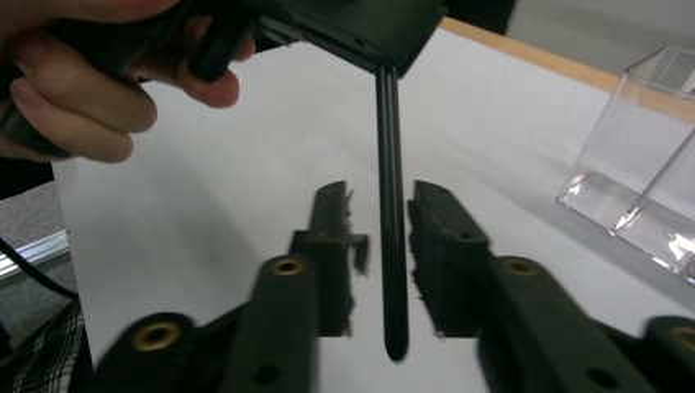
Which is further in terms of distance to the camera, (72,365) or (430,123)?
(430,123)

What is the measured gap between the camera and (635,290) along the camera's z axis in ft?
0.695

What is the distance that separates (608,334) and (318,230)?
2.31 inches

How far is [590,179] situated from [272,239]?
8.54 inches

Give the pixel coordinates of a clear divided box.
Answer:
(648,140)

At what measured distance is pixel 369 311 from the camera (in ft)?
0.676

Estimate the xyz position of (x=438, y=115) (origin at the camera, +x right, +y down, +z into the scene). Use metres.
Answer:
(0.091, -0.080, 0.353)

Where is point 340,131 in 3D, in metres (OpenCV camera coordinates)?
(-0.006, -0.060, 0.336)

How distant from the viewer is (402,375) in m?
0.181

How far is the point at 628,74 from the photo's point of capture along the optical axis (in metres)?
0.193

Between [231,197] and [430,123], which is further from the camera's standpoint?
[430,123]

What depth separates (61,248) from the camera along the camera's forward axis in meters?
1.074

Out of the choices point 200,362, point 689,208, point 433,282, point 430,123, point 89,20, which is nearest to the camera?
point 200,362

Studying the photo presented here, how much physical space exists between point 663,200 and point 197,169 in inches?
12.78

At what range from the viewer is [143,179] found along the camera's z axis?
29.1 centimetres

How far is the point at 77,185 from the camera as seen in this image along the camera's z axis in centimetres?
28.6

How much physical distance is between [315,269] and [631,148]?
22.4 centimetres

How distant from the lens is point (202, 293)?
8.50 inches
